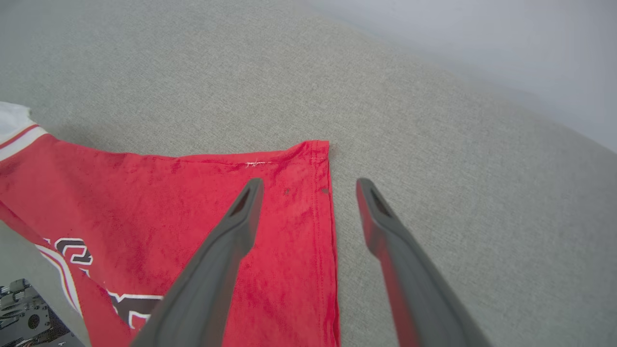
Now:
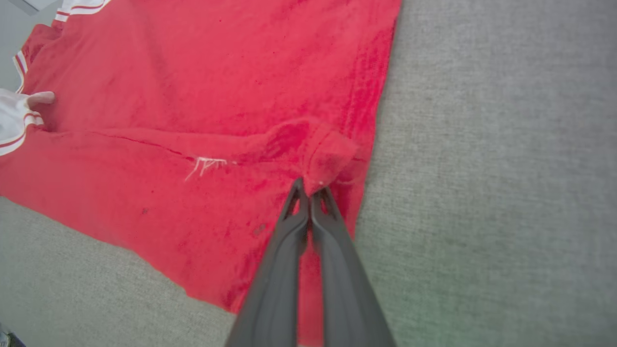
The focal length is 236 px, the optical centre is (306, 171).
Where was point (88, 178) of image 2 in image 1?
[173, 223]
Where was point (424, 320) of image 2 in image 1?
out of view
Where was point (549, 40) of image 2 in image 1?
[487, 286]
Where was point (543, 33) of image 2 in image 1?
[486, 279]
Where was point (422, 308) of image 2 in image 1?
out of view
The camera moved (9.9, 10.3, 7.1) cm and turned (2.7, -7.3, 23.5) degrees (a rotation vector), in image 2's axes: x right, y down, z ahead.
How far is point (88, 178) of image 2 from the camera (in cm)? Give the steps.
In image 1: (173, 223)
Lens distortion: too large to triangulate
Estimated depth: about 17.7 cm
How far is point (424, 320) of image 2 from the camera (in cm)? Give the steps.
In image 1: out of view, so can't triangulate
Estimated depth: about 9.7 cm
